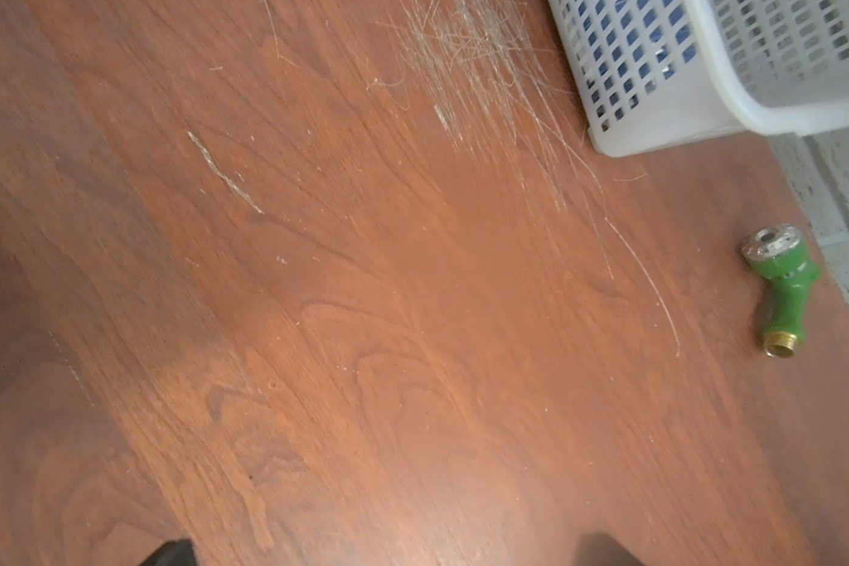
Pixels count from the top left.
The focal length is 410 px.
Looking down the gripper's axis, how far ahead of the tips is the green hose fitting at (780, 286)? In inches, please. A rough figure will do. 10 inches
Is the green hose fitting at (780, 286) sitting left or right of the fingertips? right
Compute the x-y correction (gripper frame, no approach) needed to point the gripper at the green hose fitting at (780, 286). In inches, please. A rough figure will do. 13 inches right, 2 inches down
